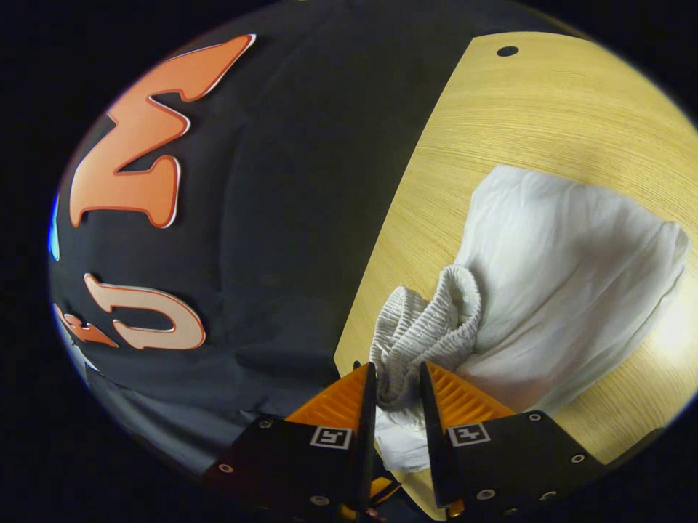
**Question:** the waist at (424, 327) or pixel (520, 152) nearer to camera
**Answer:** the waist at (424, 327)

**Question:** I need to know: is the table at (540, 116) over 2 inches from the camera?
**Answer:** yes

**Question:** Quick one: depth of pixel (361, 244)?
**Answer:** about 17.8 inches

